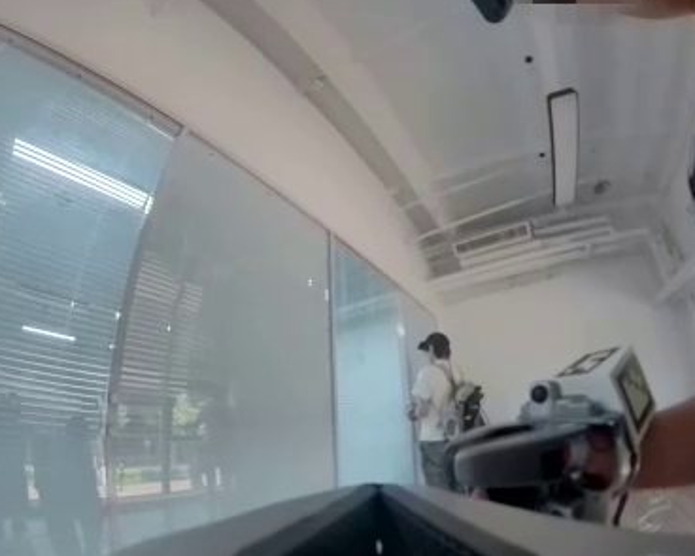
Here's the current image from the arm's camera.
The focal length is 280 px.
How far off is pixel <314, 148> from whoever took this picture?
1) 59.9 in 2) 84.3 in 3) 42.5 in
2)

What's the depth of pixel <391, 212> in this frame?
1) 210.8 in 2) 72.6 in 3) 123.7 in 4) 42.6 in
3)

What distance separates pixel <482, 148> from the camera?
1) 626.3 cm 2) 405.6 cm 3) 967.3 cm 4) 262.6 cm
4)

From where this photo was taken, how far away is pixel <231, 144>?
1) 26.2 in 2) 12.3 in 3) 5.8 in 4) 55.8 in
4)

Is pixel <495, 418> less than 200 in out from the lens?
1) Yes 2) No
1)

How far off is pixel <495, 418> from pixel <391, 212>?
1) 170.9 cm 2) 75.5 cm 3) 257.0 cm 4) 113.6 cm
3)

